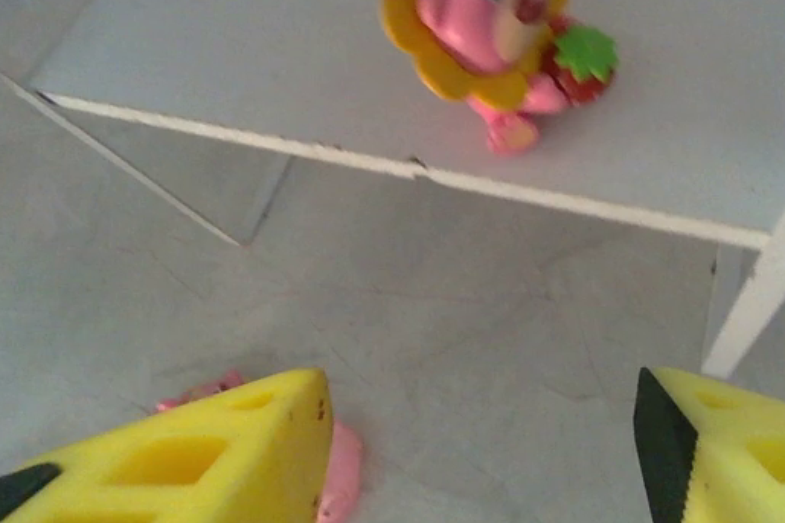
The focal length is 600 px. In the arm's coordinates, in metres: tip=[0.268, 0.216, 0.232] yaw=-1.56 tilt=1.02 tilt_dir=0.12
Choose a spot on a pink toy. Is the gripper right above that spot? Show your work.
Pink toy: pixel (342, 478)
Spot straight below the gripper: (571, 494)
Gap right in the picture ≈ -0.105 m
Gap up in the picture ≈ 0.007 m
Picture right, in the arm's axes = (cos(yaw), sin(yaw)) = (cos(-1.56), sin(-1.56)) = (0.011, -1.000)
Picture up, in the arm's axes = (-sin(yaw), cos(yaw)) = (1.000, 0.011)
Move = gap right * picture right + gap up * picture up = -0.105 * (0.011, -1.000) + 0.007 * (1.000, 0.011) = (0.006, 0.105) m
New position = tip + move = (0.268, 0.216) + (0.006, 0.105) = (0.274, 0.321) m
Distance to move = sqrt(0.006^2 + 0.105^2) = 0.105 m
Lined up (within 0.02 m)? 0.105 >= 0.02, so no
